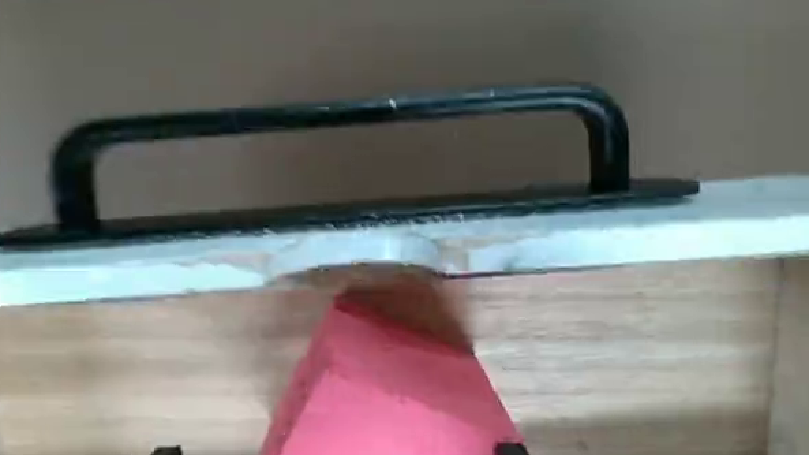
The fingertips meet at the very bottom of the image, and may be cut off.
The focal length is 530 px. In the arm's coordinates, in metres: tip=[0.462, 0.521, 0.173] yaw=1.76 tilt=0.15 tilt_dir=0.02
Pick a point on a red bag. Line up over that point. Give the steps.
Red bag: at (381, 452)
Going straight down, the gripper lands at: (345, 447)
Gap right in the image ≈ 0.011 m
Gap up in the image ≈ 0.011 m
Image right, in the arm's axes = (cos(yaw), sin(yaw)) = (cos(1.76), sin(1.76)) = (-0.188, 0.982)
Image up, in the arm's axes = (-sin(yaw), cos(yaw)) = (-0.982, -0.188)
Move = gap right × image right + gap up × image up = 0.011 × (-0.188, 0.982) + 0.011 × (-0.982, -0.188) = (-0.013, 0.009) m
Target = tip + move = (0.462, 0.521) + (-0.013, 0.009) = (0.449, 0.530) m
Distance to move = √((-0.013)² + 0.009²) = 0.016 m
Lined up before moving (within 0.02 m)? 0.016 < 0.02, so yes
